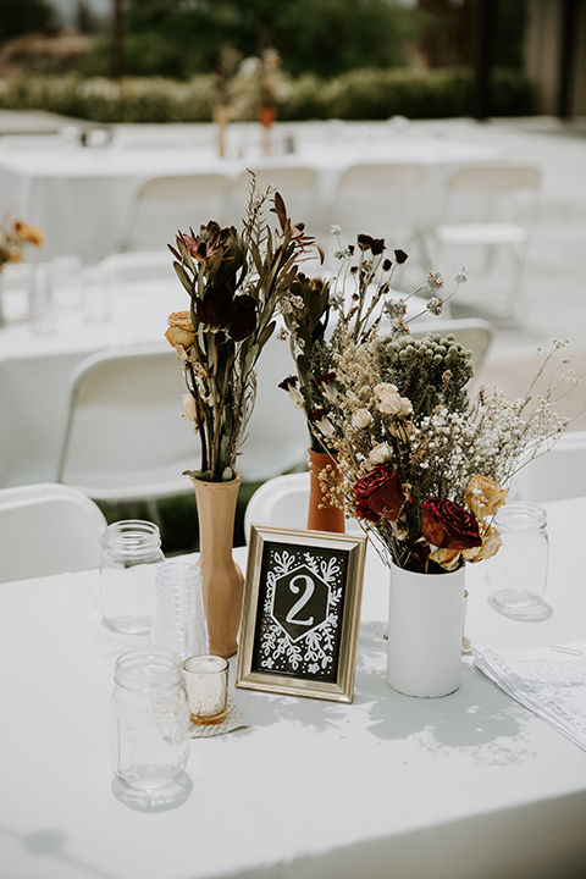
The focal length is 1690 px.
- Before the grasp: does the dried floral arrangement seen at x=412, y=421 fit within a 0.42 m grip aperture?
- yep
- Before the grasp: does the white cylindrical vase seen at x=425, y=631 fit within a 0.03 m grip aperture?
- nope
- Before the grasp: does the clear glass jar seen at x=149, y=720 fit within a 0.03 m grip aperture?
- nope
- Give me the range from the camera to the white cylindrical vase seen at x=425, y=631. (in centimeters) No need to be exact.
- 171 cm
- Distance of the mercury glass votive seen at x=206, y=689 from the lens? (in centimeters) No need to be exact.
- 166 cm
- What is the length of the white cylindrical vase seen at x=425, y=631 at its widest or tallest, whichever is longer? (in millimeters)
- 124 mm
